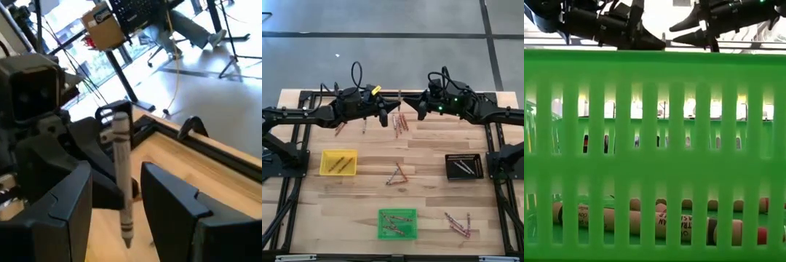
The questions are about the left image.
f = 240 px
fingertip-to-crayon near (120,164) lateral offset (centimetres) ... right: 0.2
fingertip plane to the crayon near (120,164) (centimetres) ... 2.0
